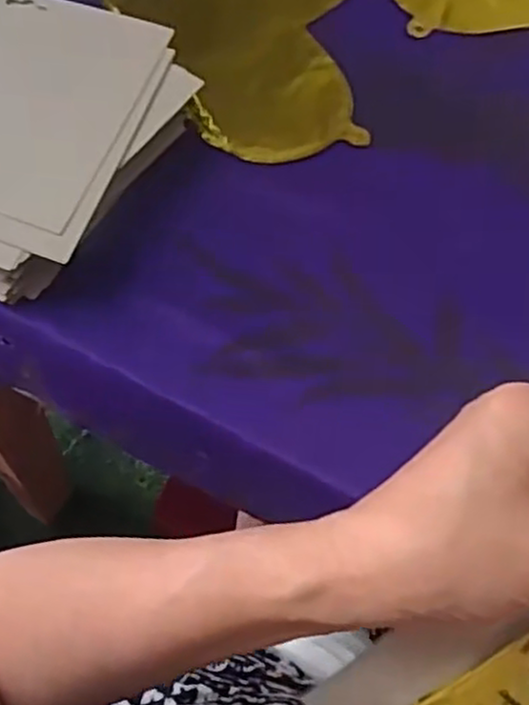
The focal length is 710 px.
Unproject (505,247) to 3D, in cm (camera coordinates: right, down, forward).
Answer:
(16.5, -7.1, 55.6)

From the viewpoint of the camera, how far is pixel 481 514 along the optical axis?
0.759 ft

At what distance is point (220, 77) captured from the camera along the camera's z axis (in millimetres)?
511

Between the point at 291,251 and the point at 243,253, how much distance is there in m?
0.039

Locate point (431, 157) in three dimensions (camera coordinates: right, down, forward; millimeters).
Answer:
(111, -133, 546)

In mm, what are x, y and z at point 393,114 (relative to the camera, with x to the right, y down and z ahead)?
(83, -162, 537)

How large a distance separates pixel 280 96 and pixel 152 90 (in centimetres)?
10.1

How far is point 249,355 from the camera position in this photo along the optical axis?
40.2cm

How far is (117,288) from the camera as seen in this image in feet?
1.419

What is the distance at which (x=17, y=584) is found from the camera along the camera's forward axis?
0.294 meters

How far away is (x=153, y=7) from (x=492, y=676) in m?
0.482

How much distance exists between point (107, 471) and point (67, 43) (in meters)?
0.899

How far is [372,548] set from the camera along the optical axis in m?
0.240

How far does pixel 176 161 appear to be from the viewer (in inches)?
18.44

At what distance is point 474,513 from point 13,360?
301 mm

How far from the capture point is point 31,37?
459mm

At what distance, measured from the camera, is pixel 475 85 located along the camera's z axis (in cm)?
54.3
